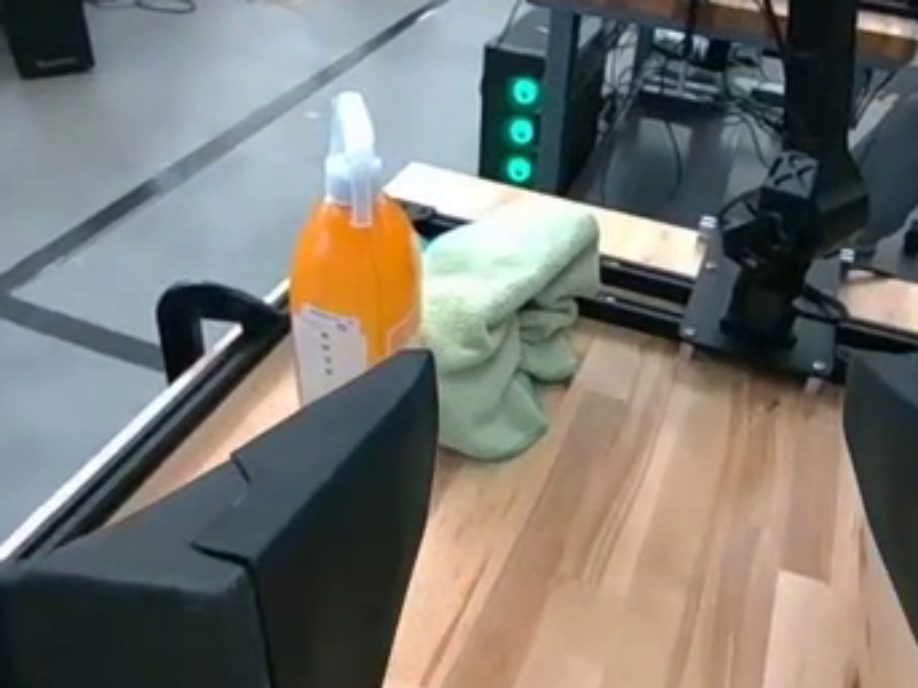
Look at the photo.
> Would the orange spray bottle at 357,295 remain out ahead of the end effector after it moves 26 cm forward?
Yes.
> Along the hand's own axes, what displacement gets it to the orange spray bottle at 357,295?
Left by 14.2 cm; down by 15.2 cm; forward by 38.5 cm.
